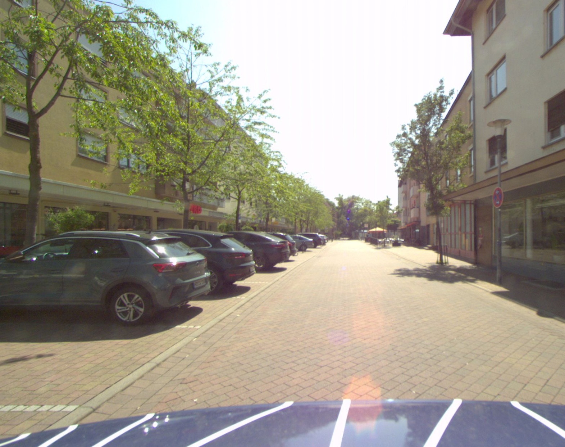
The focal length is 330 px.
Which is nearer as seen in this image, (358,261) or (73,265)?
(73,265)

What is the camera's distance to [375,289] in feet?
29.7

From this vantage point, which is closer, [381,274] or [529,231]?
[529,231]

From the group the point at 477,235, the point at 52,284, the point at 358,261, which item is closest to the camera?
the point at 52,284

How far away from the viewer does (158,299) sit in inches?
227

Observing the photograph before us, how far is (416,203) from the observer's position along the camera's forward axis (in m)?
43.0

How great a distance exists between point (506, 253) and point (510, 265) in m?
1.42

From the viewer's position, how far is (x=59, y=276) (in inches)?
239

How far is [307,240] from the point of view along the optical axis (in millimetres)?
29540

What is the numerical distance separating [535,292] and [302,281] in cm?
712

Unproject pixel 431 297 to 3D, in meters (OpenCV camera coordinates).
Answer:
(3.83, 1.89, 7.67)

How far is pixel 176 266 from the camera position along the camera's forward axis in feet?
20.1

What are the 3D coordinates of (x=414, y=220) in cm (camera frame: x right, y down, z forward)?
(1986, -48, 4546)

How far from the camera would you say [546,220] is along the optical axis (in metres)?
12.9

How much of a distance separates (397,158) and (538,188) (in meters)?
7.55

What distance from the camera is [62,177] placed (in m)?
17.8

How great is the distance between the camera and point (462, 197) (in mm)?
12183

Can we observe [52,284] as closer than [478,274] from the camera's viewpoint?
Yes

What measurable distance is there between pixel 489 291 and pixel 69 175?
62.3 feet

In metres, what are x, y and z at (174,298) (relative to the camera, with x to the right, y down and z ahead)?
(-1.70, 1.27, 5.94)

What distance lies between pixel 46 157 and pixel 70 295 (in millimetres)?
13503

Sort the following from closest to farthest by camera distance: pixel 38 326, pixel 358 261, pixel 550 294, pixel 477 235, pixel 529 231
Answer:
1. pixel 38 326
2. pixel 550 294
3. pixel 529 231
4. pixel 477 235
5. pixel 358 261

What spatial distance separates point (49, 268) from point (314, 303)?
5.10 metres
